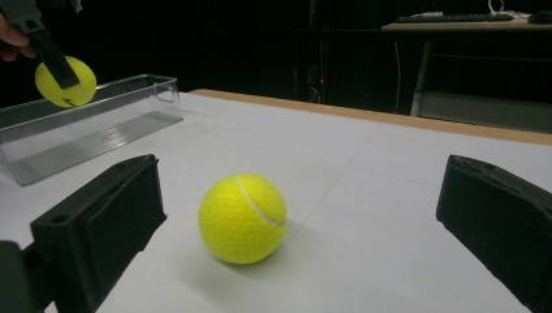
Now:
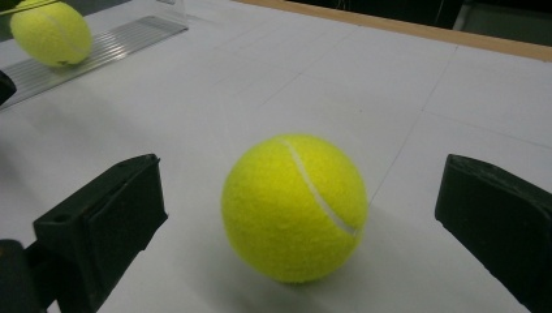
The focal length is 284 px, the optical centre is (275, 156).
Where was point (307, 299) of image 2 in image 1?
[254, 280]
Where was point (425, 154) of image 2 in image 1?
[345, 193]
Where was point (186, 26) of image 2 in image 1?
[182, 118]
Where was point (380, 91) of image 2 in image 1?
[320, 155]
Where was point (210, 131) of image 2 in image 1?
[195, 186]
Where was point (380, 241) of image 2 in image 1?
[306, 246]
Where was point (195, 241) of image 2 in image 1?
[181, 253]
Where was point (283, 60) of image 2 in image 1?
[252, 138]
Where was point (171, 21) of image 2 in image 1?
[170, 114]
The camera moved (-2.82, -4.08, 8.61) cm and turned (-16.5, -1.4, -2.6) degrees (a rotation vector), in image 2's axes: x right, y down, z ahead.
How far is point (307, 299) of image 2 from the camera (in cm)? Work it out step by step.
Match in image 1: (254, 280)
Lens distortion: small
With the camera's turn undone = (254, 280) rotated by (16.5, 1.4, 2.6) degrees = (259, 190)
Shift in y = 190 - 299 = -109 px
Pixels from centre = 190 - 156 = 34 px
Depth = (focal length × move down - pixels from centre × move ahead) / shift = (284 × (-4.08) - 34 × 8.61) / (-109) = (-1158.72 - 292.74) / (-109) = -1451.46 / (-109) = 13.3 cm
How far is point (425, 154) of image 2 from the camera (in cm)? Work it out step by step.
Match in image 1: (345, 193)
Lens distortion: small
With the camera's turn undone = (345, 193) rotated by (16.5, 1.4, 2.6) degrees = (353, 114)
Shift in x = 353 - 425 = -72 px
Pixels from centre = 353 - 275 = 78 px
Depth = (focal length × move right - pixels from centre × move ahead) / shift = (284 × (-2.82) - 78 × 8.61) / (-72) = (-800.88 - 671.58) / (-72) = -1472.46 / (-72) = 20.5 cm
